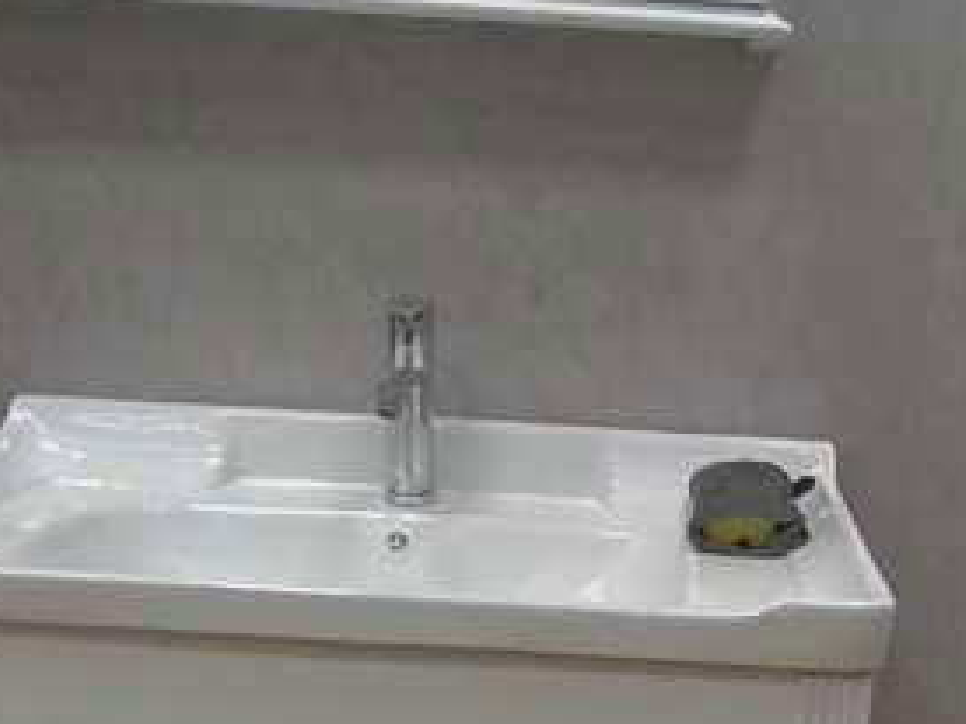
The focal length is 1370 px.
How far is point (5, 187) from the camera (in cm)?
130.5
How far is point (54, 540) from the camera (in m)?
1.123
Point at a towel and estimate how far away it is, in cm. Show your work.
Location: (747, 505)
Edges: (687, 502), (805, 513)
Apparent span = √((805 - 687)² + (513 - 502)²) = 119 px
True span ≈ 10.3 cm
Distance = focal length × true span / apparent span = 1370 × 10.3 / 119 = 118.6 cm
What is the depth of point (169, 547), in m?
1.244
